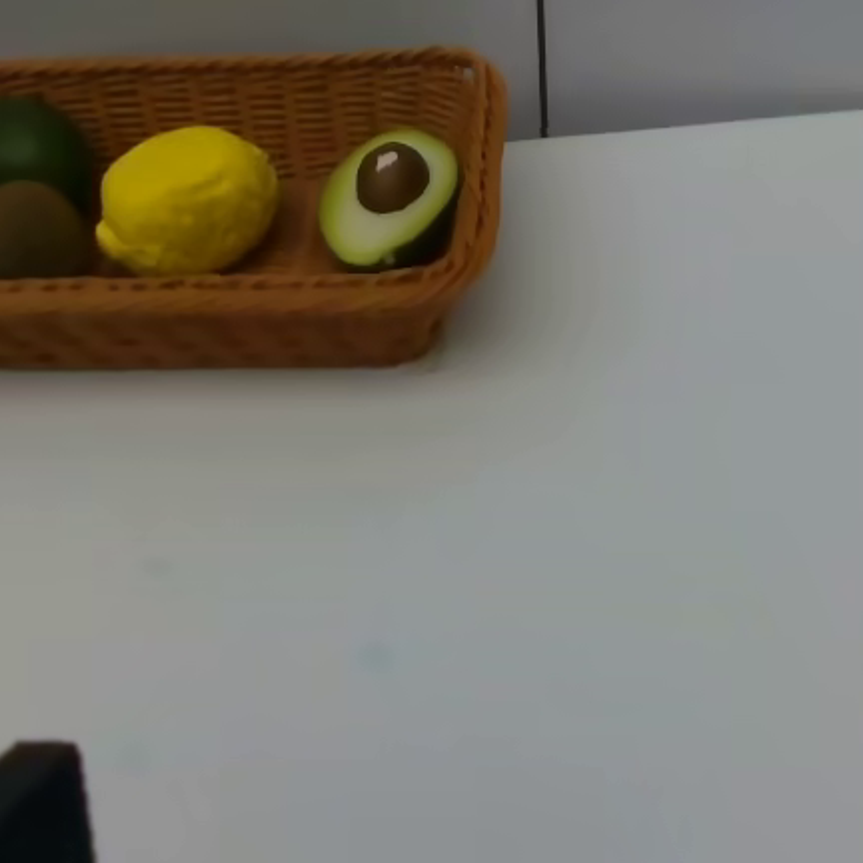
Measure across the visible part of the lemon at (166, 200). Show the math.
Physical size ≈ 7.8 cm
Opposite edges: (102, 200), (276, 200)
Size in the image = 276 - 102 = 174 px
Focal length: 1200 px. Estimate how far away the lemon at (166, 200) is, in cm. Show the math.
Depth = focal length * physical size / size in the image = 1200 * 7.8 / 174 = 53.8 cm
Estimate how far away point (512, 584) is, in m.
0.458
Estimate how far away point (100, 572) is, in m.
0.476
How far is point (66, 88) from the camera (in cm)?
59.7
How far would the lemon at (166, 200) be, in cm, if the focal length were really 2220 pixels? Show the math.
Depth = focal length * physical size / size in the image = 2220 * 7.8 / 174 = 99.5 cm
